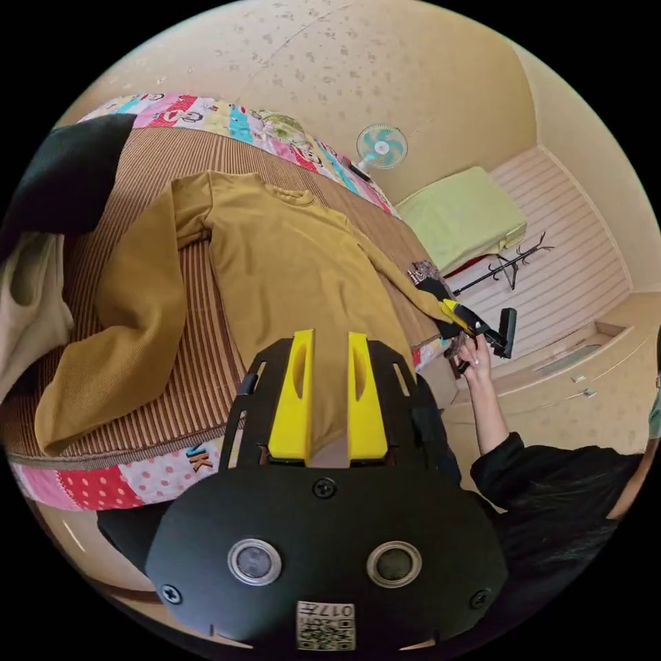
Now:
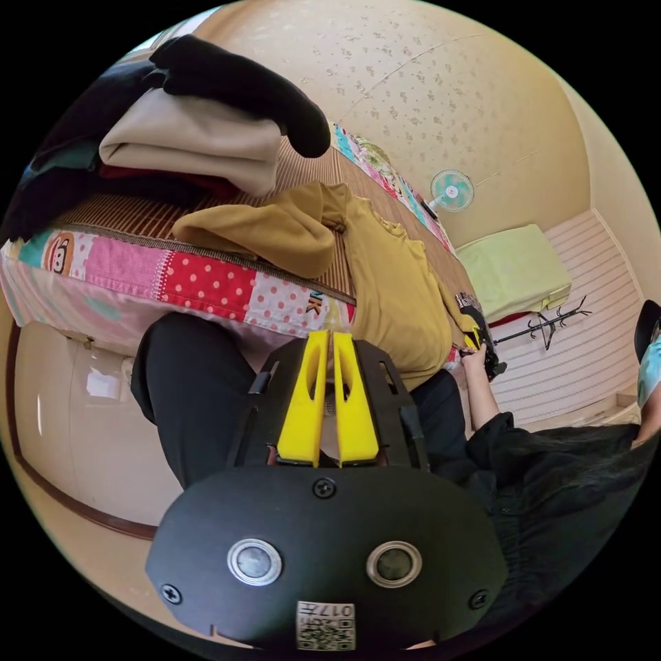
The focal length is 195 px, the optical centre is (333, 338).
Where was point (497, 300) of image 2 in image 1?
[451, 251]
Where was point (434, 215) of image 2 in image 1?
[366, 177]
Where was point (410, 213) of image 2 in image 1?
[334, 184]
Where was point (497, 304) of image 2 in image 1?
[452, 255]
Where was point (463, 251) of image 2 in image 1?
[404, 206]
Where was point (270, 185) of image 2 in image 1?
[62, 323]
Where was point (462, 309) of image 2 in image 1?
[418, 285]
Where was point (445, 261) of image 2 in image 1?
[388, 232]
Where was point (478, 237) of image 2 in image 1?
[419, 188]
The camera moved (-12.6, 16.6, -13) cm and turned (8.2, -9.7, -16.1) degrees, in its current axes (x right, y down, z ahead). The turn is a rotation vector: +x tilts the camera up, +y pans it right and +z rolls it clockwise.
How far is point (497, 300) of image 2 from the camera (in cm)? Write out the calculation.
Match in image 1: (451, 251)
Lens distortion: too large to triangulate
Depth ≈ 174.3 cm
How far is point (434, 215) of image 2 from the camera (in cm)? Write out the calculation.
Match in image 1: (366, 177)
Lens distortion: too large to triangulate
Depth ≈ 140.0 cm
